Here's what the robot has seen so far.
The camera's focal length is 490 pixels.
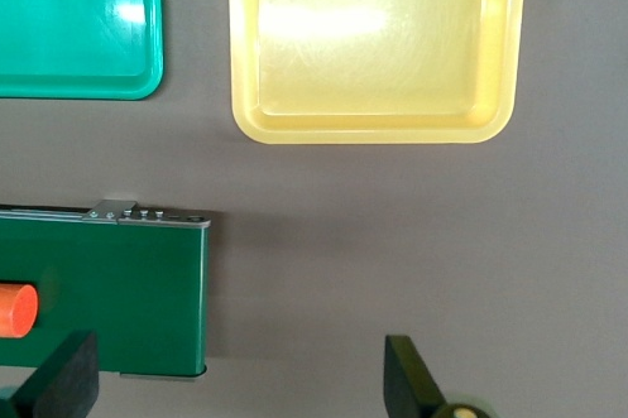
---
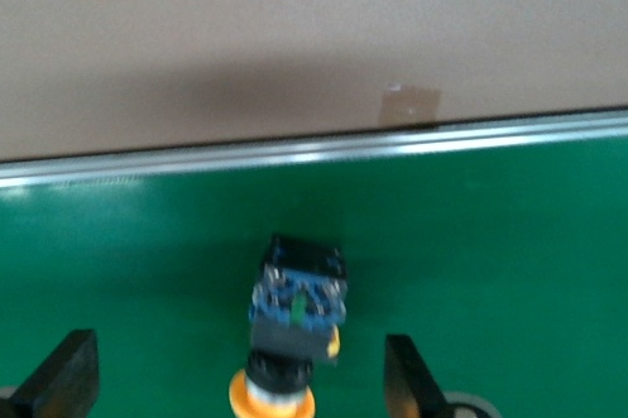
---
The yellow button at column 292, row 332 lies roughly 28 millimeters from the fingertips.
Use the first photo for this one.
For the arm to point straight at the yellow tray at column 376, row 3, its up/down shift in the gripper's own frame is 180 millimeters up.
